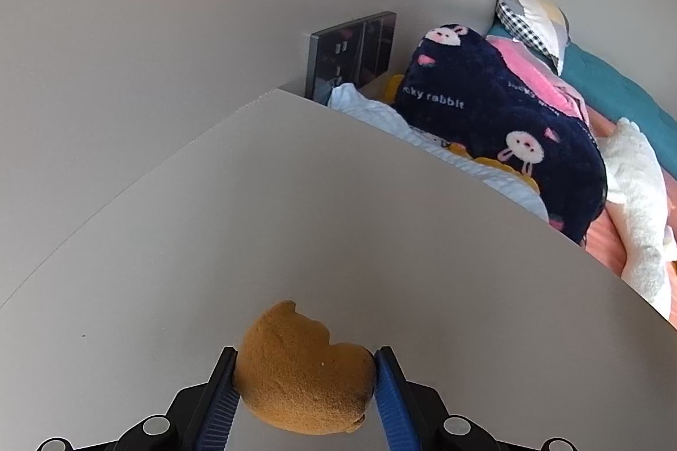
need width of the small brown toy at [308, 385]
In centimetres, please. Around 4.3 cm across.
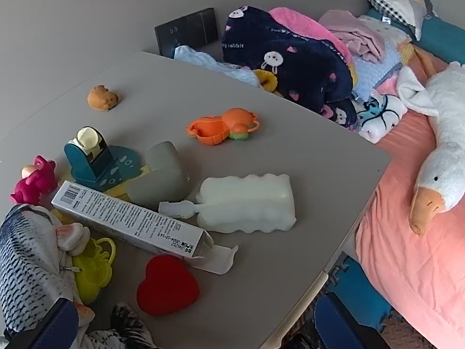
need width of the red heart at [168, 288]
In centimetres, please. Around 4.5 cm across.
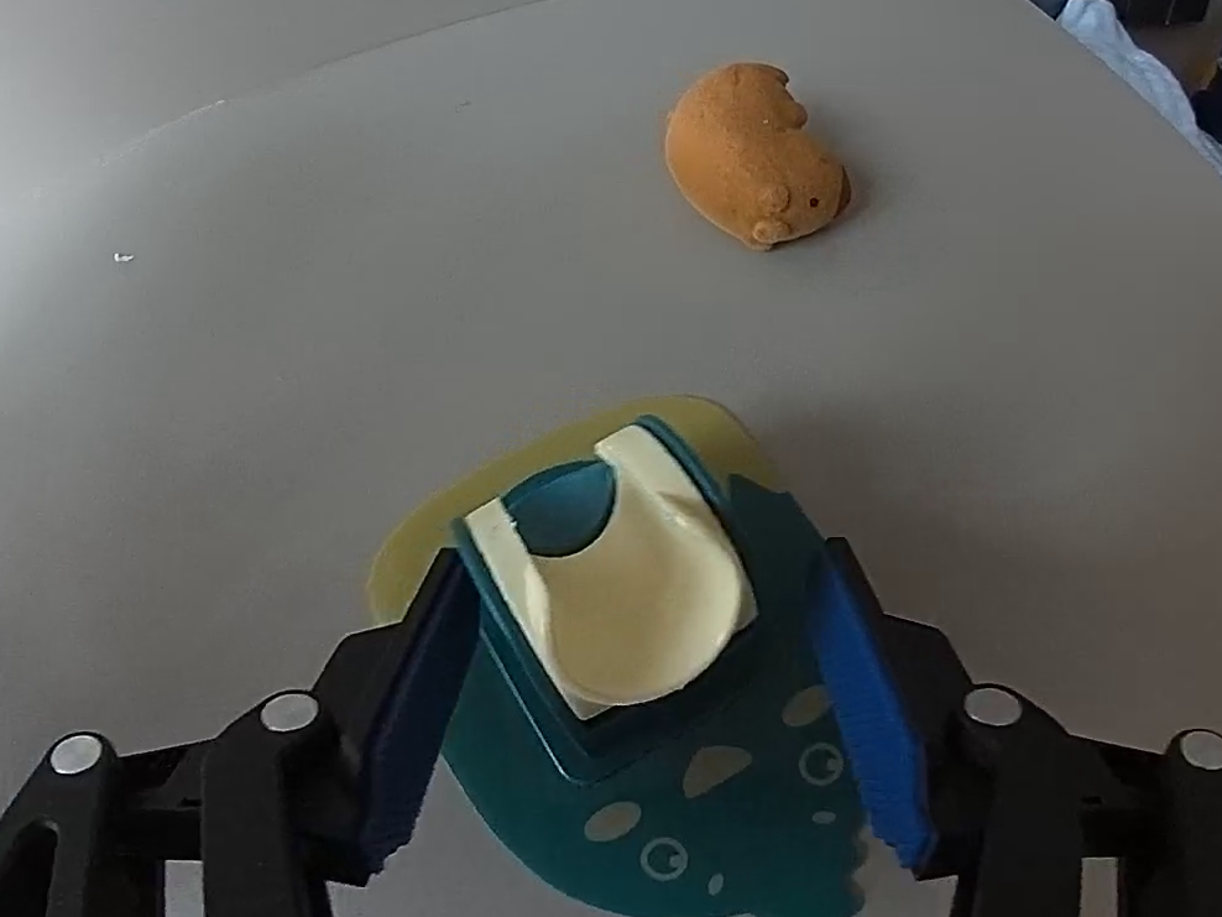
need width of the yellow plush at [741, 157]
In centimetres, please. Around 3.2 cm across.
